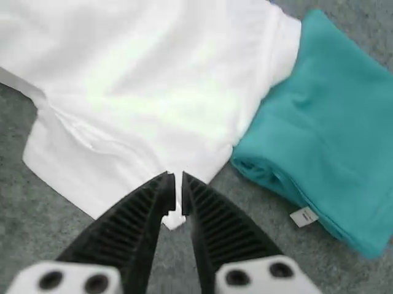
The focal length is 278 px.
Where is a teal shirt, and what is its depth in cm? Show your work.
Location: (319, 110)
Edge pixels: (297, 205), (385, 68)
Apparent span = √((385 − 297)² + (205 − 68)²) = 163 px
True span ≈ 14.3 cm
Depth = focal length × true span / apparent span = 278 × 14.3 / 163 = 24.4 cm
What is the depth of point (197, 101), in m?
0.225
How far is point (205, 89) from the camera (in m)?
0.226
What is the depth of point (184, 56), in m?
0.221
